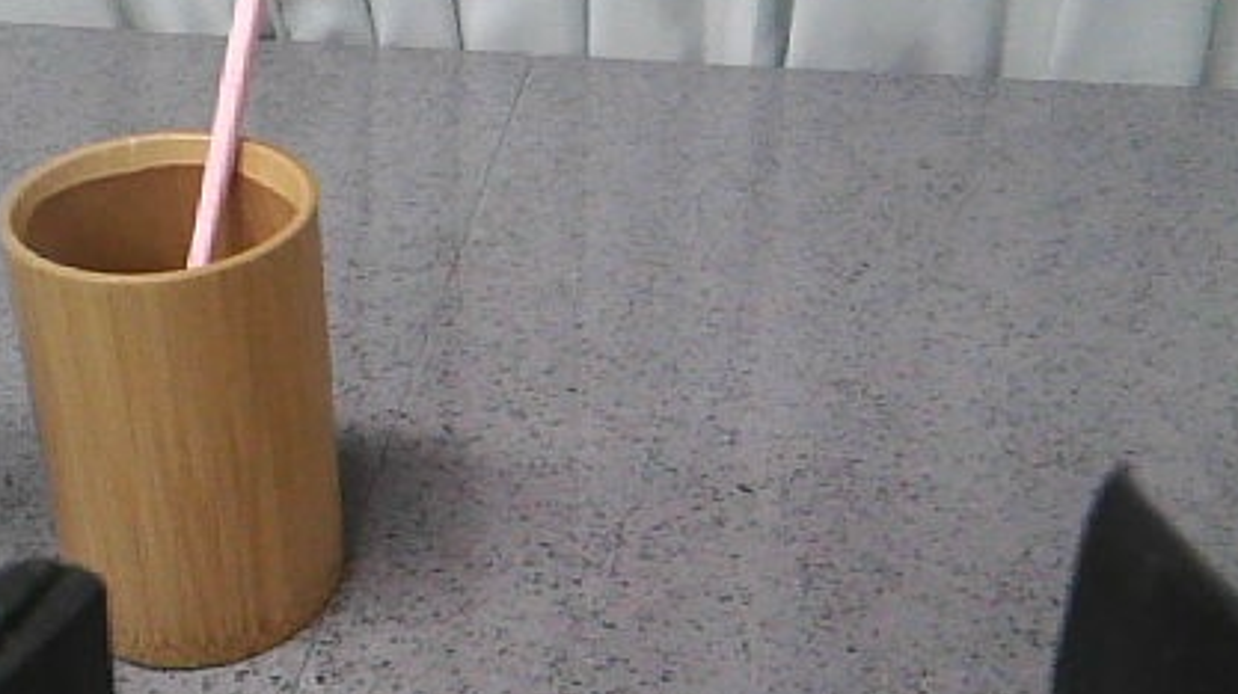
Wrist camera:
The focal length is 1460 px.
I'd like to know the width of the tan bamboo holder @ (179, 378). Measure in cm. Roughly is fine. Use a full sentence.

Measured across, the tan bamboo holder @ (179, 378) comes to 8 centimeters.

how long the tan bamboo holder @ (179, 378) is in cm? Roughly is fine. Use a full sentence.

At full length, the tan bamboo holder @ (179, 378) measures close to 15 centimeters.

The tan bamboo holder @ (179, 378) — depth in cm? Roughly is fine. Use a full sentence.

From the viewpoint of this photo, the tan bamboo holder @ (179, 378) is 37 centimeters away.

